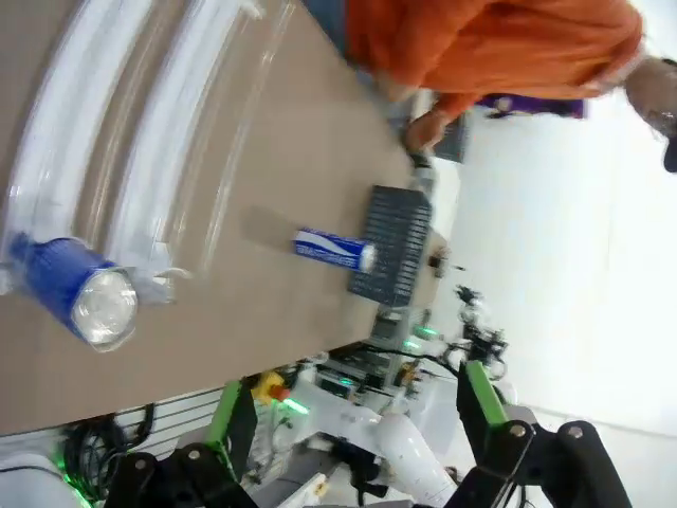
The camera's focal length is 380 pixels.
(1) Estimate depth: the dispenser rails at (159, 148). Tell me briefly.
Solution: 13.6 in or so.
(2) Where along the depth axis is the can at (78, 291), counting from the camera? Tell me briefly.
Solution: That's 6.9 in.
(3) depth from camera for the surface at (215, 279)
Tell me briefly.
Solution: Roughly 19.4 in.
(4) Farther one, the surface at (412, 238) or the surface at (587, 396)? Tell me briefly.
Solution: That's the surface at (587, 396).
